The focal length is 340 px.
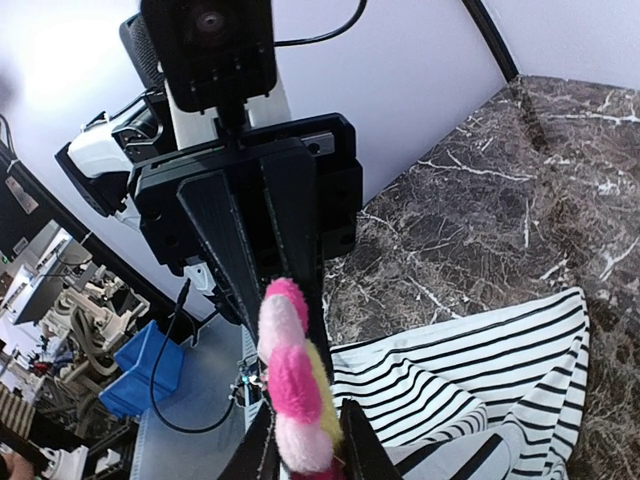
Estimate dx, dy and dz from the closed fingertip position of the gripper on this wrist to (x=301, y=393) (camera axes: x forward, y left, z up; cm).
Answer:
(-2.8, 0.2, 2.0)

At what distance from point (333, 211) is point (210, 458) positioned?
0.502m

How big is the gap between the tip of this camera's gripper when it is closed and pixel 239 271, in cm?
5.0

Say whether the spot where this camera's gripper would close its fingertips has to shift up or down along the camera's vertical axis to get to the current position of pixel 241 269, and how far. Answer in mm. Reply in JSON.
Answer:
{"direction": "up", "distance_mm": 43}

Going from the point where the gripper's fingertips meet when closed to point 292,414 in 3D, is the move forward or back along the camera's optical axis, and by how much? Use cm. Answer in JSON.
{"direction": "back", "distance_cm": 2.9}

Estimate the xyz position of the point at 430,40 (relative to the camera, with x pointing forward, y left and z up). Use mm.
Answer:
(628, -261, 436)

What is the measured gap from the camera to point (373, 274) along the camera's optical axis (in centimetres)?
53.6

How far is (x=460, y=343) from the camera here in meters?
0.345

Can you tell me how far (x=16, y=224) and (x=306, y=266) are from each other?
919mm

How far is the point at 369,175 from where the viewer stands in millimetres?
726

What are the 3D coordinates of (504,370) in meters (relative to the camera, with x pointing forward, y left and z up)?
(0.287, -0.193, -0.129)

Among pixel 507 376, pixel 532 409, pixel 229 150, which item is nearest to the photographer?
pixel 229 150

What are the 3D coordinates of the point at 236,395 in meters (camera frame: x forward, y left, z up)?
(0.537, 0.127, -0.265)

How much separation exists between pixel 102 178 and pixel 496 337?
523mm

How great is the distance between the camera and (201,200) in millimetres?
117

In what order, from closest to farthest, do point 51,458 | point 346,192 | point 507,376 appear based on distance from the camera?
1. point 346,192
2. point 507,376
3. point 51,458

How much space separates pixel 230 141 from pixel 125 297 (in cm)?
133.7

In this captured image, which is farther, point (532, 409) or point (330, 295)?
point (330, 295)

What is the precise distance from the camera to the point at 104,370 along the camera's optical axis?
2083 millimetres

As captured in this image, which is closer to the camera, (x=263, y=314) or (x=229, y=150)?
(x=263, y=314)

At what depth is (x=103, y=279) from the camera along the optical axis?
44.20 inches

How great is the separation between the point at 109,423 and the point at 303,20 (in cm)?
348.4

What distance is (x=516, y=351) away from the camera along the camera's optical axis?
29.1cm

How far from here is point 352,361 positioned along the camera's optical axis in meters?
0.428

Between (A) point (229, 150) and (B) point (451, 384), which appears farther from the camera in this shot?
(B) point (451, 384)

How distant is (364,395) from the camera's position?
1.237 ft

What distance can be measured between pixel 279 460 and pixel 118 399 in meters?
0.823
